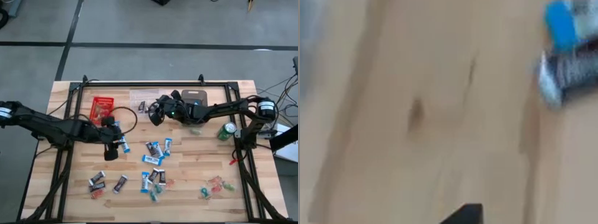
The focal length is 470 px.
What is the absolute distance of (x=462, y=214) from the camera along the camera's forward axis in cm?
9.8

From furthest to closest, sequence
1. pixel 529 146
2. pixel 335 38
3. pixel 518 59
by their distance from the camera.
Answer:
pixel 335 38 > pixel 518 59 > pixel 529 146

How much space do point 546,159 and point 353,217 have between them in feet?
0.350

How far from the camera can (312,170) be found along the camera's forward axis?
27.3 centimetres

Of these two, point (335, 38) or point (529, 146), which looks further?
point (335, 38)

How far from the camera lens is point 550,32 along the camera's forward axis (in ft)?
0.900

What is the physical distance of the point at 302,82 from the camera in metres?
0.302

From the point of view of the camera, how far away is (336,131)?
281mm

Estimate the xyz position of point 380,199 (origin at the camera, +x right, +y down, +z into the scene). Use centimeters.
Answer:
(-3.6, 4.7, 25.5)

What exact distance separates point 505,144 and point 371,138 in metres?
0.076

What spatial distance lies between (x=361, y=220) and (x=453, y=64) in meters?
0.102

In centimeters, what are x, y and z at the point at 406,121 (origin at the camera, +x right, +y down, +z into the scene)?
(-2.3, 0.6, 27.3)

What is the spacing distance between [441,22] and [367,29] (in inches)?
1.88

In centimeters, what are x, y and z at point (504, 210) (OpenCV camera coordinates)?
(2.8, 5.0, 23.6)

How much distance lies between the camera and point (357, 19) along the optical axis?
0.314 meters

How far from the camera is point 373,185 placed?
0.260 m

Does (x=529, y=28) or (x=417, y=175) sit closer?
(x=417, y=175)

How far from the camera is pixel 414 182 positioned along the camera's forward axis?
0.836ft

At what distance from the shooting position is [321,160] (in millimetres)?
275

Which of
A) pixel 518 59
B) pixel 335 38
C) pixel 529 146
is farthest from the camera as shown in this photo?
pixel 335 38

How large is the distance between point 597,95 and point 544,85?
0.029 metres

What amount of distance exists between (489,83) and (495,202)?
0.231 ft
